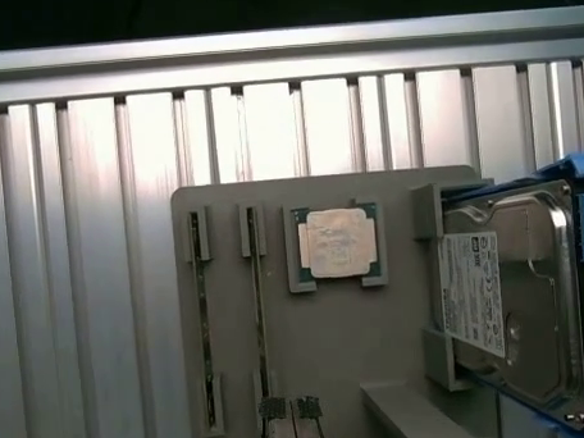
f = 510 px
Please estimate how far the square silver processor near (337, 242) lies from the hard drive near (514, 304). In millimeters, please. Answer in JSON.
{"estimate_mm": 117}
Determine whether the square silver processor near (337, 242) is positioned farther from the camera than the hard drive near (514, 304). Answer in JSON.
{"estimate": true}
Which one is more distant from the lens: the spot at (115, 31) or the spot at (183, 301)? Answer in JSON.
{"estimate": "spot at (115, 31)"}
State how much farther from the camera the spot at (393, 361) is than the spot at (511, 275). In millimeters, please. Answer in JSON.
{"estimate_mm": 100}
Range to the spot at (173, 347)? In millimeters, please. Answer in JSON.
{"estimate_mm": 329}
